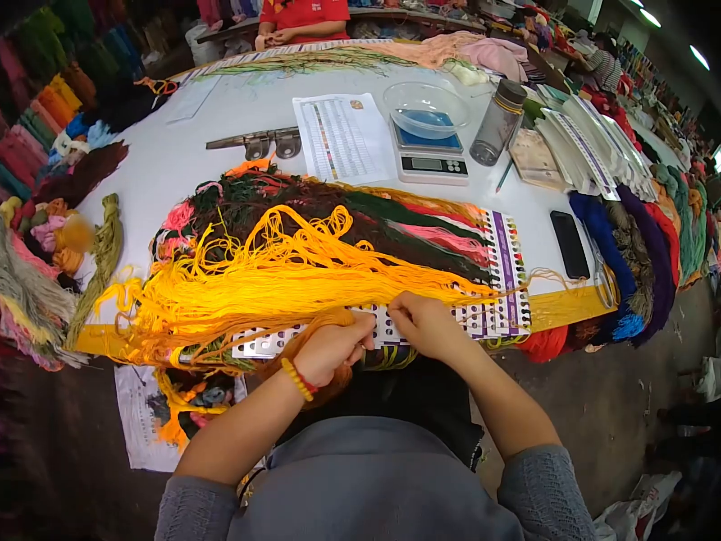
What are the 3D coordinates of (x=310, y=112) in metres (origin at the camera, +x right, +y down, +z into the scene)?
(-0.112, -0.375, 0.574)

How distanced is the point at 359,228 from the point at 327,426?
32.1cm

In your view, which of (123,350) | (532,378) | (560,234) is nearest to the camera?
(123,350)

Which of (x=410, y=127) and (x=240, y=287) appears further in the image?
(x=410, y=127)

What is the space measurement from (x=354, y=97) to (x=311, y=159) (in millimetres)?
252

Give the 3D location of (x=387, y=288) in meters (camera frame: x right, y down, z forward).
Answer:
(0.039, 0.026, 0.401)

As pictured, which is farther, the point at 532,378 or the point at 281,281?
the point at 532,378

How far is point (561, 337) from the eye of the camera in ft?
2.19

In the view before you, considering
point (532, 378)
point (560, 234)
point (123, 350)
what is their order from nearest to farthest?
point (123, 350) → point (560, 234) → point (532, 378)

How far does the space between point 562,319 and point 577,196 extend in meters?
0.33

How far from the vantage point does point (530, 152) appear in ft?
1.89

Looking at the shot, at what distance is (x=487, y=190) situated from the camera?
0.54 meters

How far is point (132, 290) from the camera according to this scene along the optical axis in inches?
16.22

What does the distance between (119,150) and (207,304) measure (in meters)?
0.75

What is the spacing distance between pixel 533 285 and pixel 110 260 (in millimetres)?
860

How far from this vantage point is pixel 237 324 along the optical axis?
36.5 centimetres

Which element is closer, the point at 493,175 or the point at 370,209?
the point at 370,209

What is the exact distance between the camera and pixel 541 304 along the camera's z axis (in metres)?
0.44

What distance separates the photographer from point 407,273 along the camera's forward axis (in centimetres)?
41.3

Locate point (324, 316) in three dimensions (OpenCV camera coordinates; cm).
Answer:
(-4.4, 5.6, 33.3)

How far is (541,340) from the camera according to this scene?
697 mm

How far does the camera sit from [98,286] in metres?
0.39

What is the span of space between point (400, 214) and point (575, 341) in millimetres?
756
